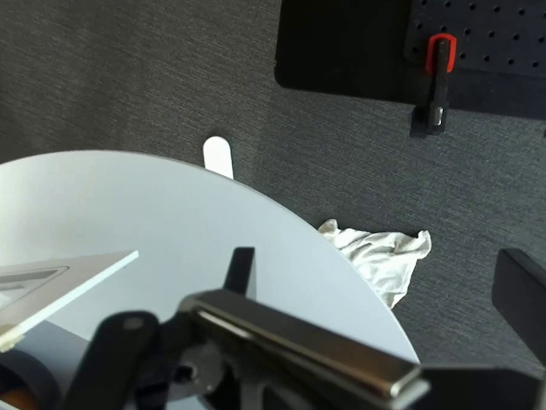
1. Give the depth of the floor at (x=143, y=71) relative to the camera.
1.34 meters
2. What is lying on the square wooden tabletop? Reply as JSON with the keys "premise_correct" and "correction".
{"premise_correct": false, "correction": "The tabletop has a rounded edge and a plain pale grey or white surface; it is not square or wooden-looking."}
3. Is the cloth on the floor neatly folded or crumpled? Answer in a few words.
Crumpled
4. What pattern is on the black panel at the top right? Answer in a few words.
Rows of small round dots
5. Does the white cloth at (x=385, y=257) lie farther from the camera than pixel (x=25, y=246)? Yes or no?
Yes
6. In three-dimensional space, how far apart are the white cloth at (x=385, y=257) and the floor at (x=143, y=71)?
0.91 meters
